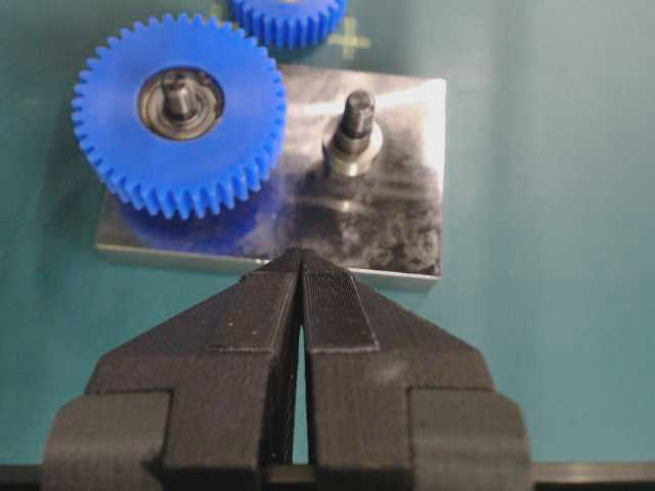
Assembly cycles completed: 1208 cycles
- What's the depth to the spot at (41, 143) (inches)? Round it. Tell me briefly.
- Looks like 12 inches.
- What distance is the shaft at (354, 127) from the camera at (inches)? Round it. Tell me briefly.
- Approximately 10 inches.
- Tell me if the spot at (90, 286) is beyond 20 inches from the camera. Yes or no?
- No
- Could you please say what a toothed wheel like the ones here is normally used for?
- Transmitting rotation between shafts.
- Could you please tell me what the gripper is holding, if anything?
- The gripper doesn't appear to be holding anything.
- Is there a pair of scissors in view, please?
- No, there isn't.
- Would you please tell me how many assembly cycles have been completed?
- 1208 assembly cycles have been completed.
